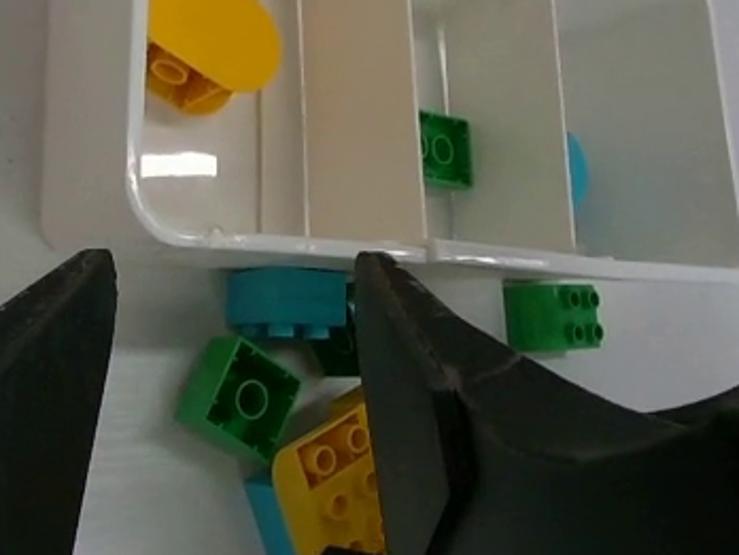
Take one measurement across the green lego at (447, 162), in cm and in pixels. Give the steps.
Actual size ≈ 3.4 cm
Edge pixels: (444, 116), (449, 190)
Apparent size = √((449 - 444)² + (190 - 116)²) = 74 px
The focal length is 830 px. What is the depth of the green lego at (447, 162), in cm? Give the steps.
Depth = focal length × actual size / apparent size = 830 × 3.4 / 74 = 38.1 cm
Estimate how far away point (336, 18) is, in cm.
32.5
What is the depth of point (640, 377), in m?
0.46
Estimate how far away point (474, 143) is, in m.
0.37
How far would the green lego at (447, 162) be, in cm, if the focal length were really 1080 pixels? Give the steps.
Depth = focal length × actual size / apparent size = 1080 × 3.4 / 74 = 49.6 cm
